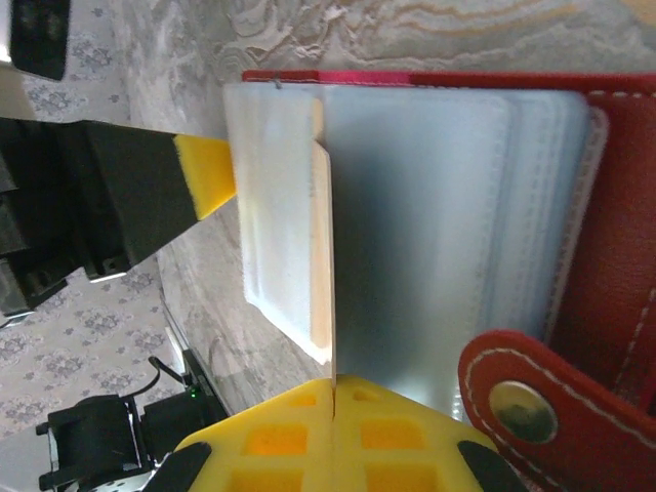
What left-right shift would put the TCP in line with the red card holder near x=586, y=446? Tell me briefly.
For the red card holder near x=586, y=446: 35 millimetres to the right.

